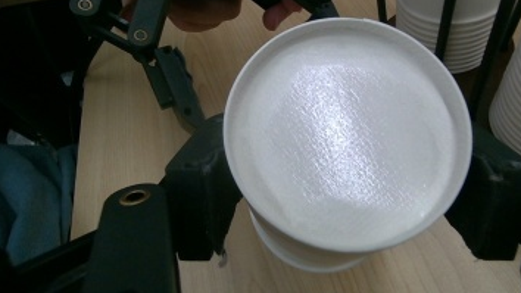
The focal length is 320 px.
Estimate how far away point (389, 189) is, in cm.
7.0
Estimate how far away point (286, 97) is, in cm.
7.8
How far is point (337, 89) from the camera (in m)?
0.079
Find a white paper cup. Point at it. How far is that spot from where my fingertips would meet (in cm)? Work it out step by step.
Where the fingertips would meet: at (333, 134), depth ~ 11.2 cm
White paper cup: at (349, 127), depth ~ 7.5 cm
Ahead = object depth - fingertip depth = 7.5 - 11.2 = -3.7 cm
Right of the fingertips ~ 0.1 cm
Down from the fingertips ~ -0.4 cm
Distance = sqrt(ahead**2 + right**2 + down**2) = sqrt((-3.7)**2 + 0.1**2 + (-0.4)**2) = 3.7 cm
